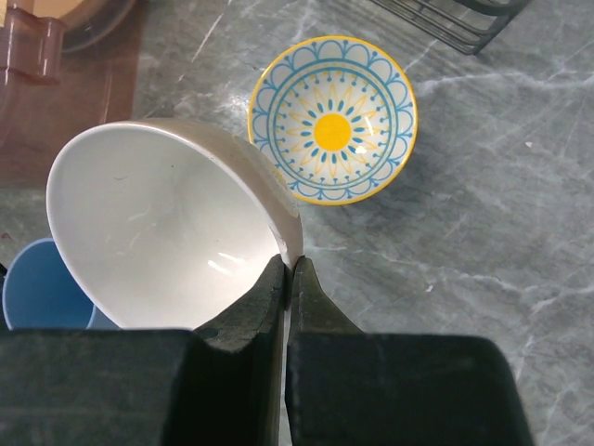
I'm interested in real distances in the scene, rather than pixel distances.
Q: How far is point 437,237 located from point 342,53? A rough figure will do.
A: approximately 7 in
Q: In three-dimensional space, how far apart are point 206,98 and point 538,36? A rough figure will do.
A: approximately 13 in
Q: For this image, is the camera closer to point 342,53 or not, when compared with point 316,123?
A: yes
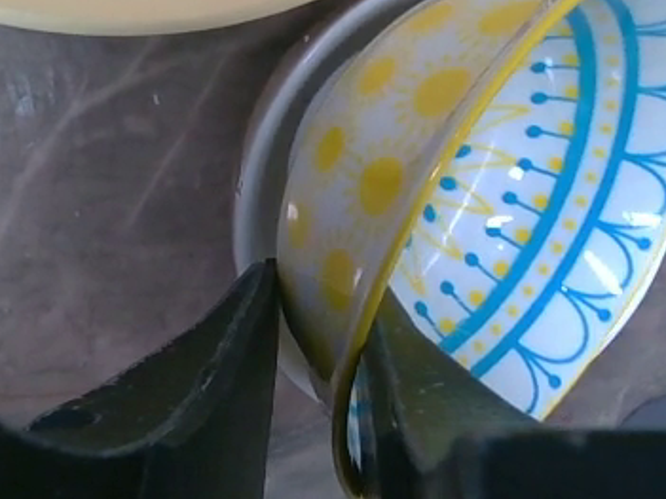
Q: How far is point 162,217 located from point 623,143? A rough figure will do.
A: approximately 5 in
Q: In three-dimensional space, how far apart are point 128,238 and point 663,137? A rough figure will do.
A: approximately 6 in
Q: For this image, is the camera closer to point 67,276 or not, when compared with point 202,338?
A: no
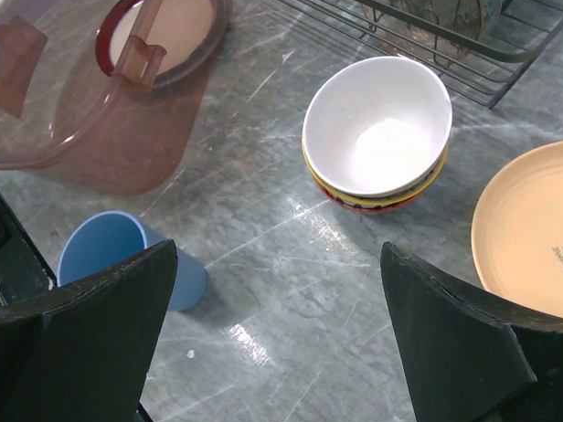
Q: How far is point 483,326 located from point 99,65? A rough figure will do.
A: approximately 24 in
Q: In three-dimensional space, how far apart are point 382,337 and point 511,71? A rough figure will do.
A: approximately 12 in
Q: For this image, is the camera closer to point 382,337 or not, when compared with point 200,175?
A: yes
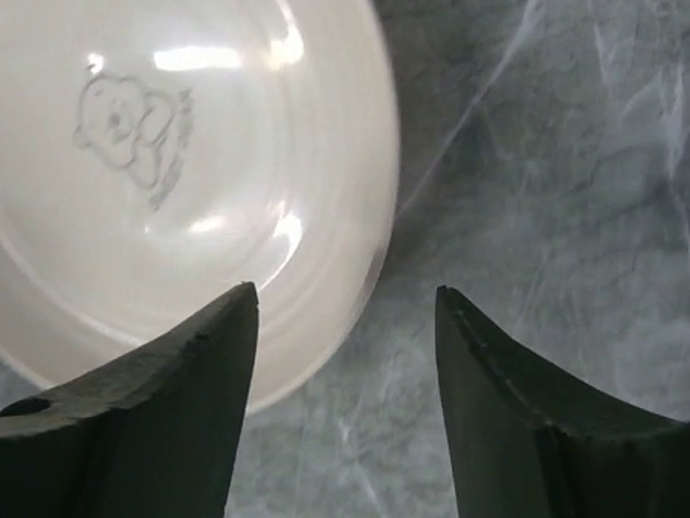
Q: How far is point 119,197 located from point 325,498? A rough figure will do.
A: approximately 6 in
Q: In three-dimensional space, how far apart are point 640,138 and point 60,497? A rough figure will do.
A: approximately 7 in
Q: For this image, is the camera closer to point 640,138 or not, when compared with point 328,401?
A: yes
